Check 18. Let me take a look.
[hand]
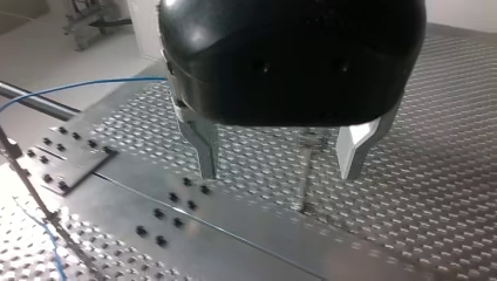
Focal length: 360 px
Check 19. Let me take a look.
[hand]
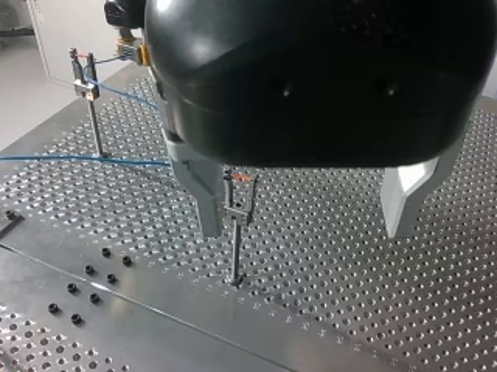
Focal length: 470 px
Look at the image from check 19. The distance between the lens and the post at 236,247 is 52.9 cm.
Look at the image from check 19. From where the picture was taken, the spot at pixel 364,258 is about 60.7 cm away.
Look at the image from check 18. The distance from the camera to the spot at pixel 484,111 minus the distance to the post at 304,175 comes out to 17.8 cm.
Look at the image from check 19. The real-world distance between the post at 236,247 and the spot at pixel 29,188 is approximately 32.6 cm.
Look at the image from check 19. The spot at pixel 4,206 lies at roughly 63.5 cm from the camera.
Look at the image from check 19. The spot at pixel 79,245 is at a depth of 59.4 cm.
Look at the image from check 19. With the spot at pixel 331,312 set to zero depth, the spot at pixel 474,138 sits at 29.3 cm.
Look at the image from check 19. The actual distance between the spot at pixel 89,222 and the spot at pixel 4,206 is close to 11.5 cm.
